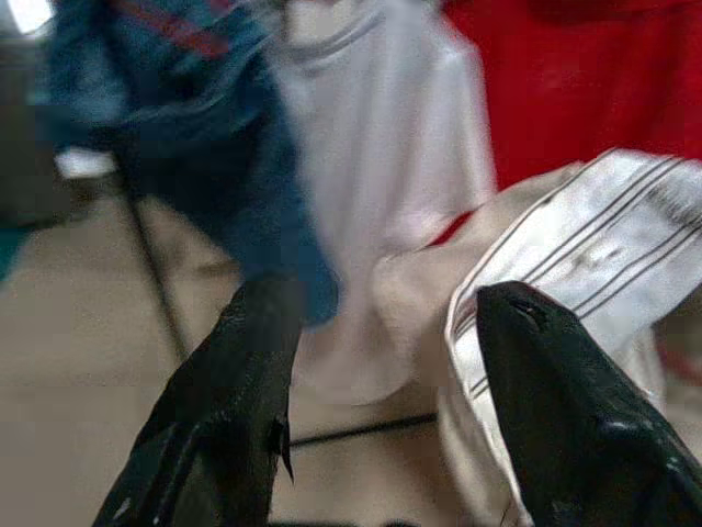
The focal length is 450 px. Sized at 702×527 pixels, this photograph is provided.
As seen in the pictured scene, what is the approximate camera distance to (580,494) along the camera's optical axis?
2.51 inches

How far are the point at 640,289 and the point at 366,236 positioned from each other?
1.108ft

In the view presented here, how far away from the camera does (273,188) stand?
432mm

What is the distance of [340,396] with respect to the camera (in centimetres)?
85.5

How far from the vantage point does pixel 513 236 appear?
0.280 m

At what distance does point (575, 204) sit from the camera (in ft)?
0.926

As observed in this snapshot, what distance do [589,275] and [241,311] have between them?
24.8 cm

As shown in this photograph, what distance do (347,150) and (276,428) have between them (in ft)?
1.524

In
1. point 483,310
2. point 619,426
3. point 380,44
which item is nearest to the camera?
point 619,426

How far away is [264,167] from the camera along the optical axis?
0.414 m

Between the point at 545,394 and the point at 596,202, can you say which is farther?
the point at 596,202

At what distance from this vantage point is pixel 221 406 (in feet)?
0.200

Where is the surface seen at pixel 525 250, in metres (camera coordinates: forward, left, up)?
(0.277, -0.106, 0.008)

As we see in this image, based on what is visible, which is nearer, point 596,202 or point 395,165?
point 596,202

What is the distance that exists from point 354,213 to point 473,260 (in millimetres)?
267

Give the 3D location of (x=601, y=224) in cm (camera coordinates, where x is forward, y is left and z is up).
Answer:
(27.5, -15.2, 2.4)

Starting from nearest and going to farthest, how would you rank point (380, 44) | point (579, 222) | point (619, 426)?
point (619, 426)
point (579, 222)
point (380, 44)

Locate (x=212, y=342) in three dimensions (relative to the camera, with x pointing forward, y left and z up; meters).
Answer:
(0.073, 0.023, -0.013)

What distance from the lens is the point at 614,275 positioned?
265mm

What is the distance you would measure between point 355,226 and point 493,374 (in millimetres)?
473

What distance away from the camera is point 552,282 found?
0.879 ft

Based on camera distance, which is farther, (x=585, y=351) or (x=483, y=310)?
(x=483, y=310)

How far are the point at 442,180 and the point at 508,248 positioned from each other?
0.198 metres
